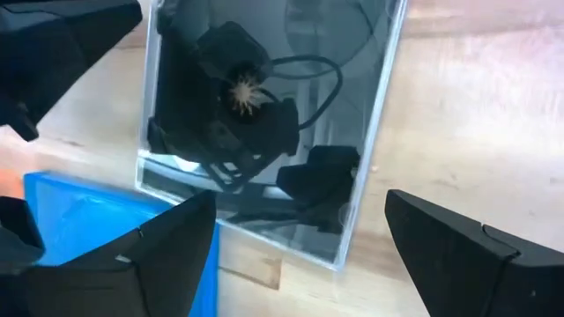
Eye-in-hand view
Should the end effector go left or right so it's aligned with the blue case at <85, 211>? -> left
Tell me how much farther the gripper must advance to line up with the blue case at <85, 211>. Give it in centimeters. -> about 7.9 centimeters
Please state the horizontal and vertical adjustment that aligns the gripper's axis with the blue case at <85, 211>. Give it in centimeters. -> left by 14.9 centimeters; down by 5.1 centimeters
